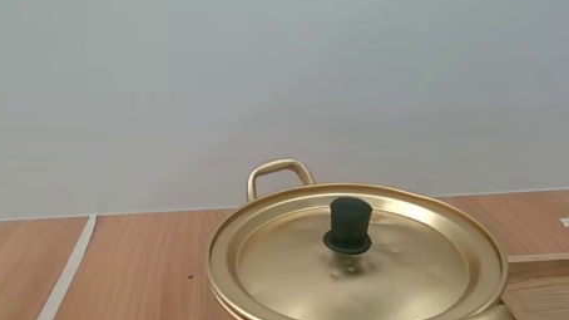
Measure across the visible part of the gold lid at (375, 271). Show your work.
Real span: about 16.4 cm
Endpoints: (217, 230), (492, 303)
Span in the image = sqrt((492 - 217)^2 + (303 - 230)^2) = 285 px
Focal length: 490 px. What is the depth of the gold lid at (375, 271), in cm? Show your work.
Depth = focal length * real span / span in the image = 490 * 16.4 / 285 = 28.2 cm
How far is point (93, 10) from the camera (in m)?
0.395
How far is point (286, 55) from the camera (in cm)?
42.1
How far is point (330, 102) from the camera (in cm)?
44.4
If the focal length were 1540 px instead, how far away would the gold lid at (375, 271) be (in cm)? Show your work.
Depth = focal length * real span / span in the image = 1540 * 16.4 / 285 = 88.6 cm
